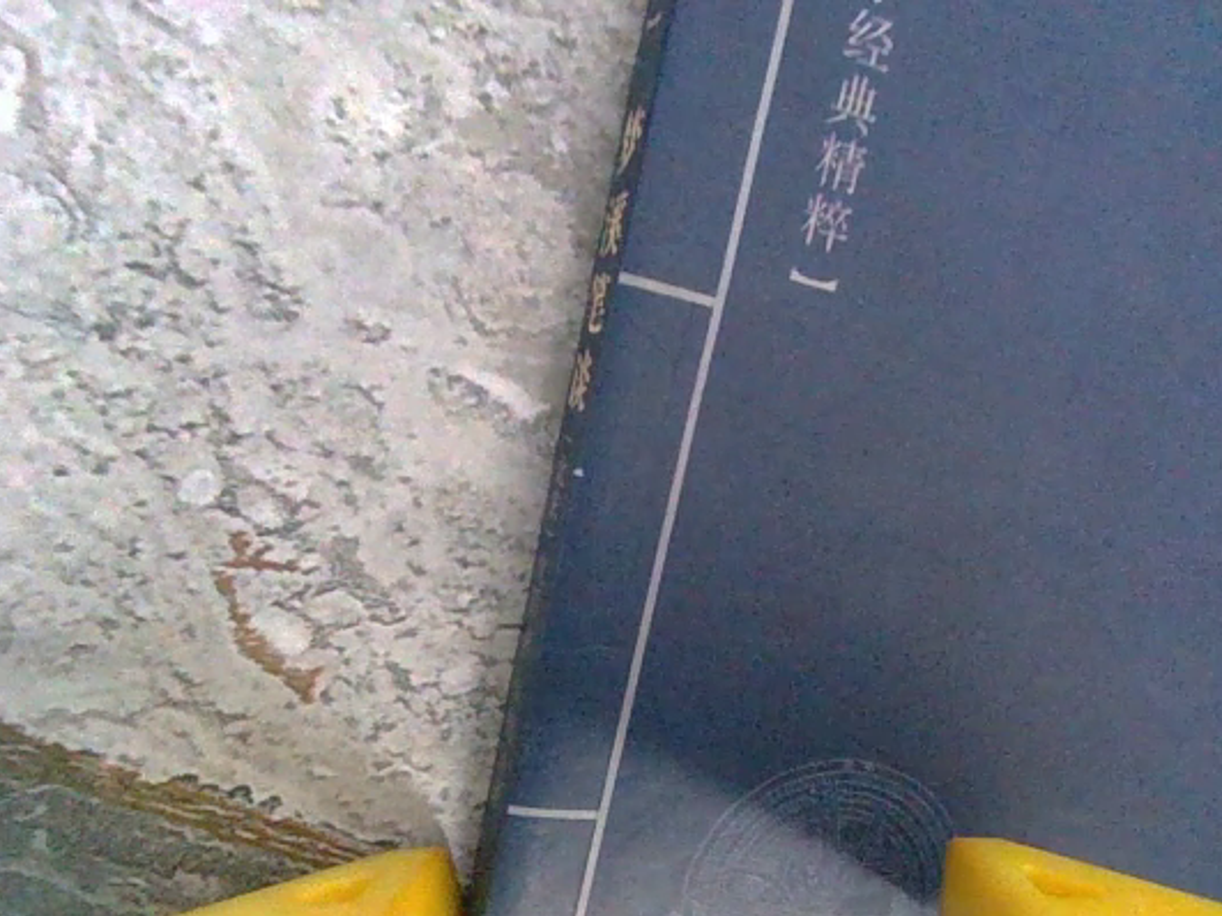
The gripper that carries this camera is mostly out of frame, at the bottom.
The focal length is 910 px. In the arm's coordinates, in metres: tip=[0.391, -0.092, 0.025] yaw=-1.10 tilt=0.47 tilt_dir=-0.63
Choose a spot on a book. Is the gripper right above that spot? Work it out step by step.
Book: at (974, 495)
Where the gripper would land: (693, 893)
Gap right in the image ≈ 0.028 m
Gap up in the image ≈ 0.041 m
Image right, in the arm's axes = (cos(yaw), sin(yaw)) = (cos(-1.10), sin(-1.10)) = (0.454, -0.891)
Image up, in the arm's axes = (-sin(yaw), cos(yaw)) = (0.891, 0.454)
Move = gap right × image right + gap up × image up = 0.028 × (0.454, -0.891) + 0.041 × (0.891, 0.454) = (0.049, -0.006) m
Goal = tip + move = (0.391, -0.092) + (0.049, -0.006) = (0.440, -0.098) m
Length of the move = √(0.049² + (-0.006)²) = 0.049 m
Lined up (within 0.02 m)? 0.049 ≥ 0.02, so no
